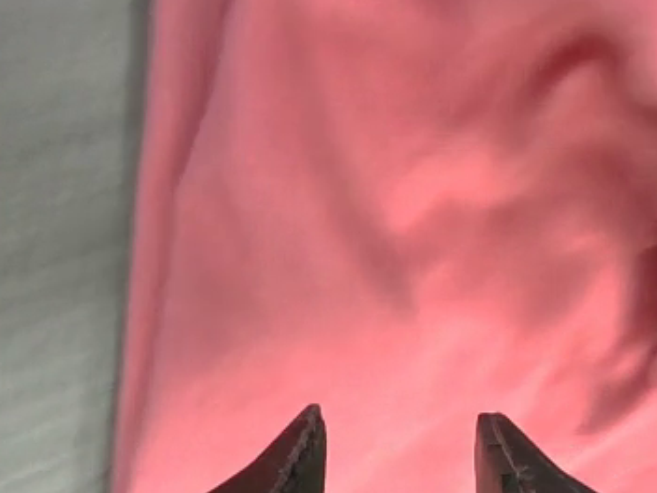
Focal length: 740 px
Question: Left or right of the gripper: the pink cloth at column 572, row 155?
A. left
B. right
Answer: B.

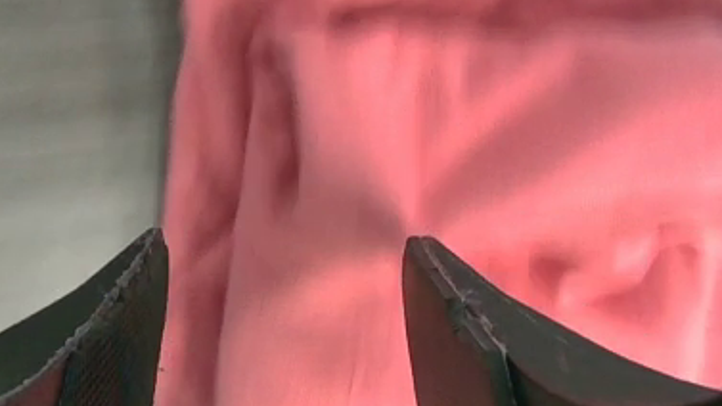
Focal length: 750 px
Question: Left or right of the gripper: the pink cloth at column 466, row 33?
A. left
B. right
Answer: B.

